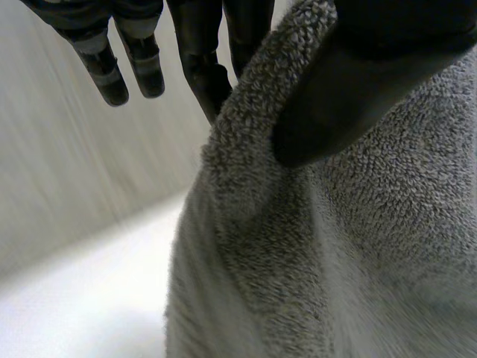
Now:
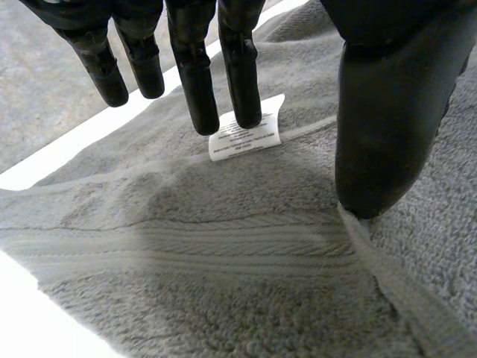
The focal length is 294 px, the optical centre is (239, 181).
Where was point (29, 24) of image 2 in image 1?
[60, 159]
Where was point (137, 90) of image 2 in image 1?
[145, 223]
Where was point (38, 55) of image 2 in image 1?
[59, 186]
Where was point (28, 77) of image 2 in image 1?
[42, 206]
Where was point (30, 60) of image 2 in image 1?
[49, 190]
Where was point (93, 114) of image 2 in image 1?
[96, 244]
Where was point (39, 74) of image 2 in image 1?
[53, 203]
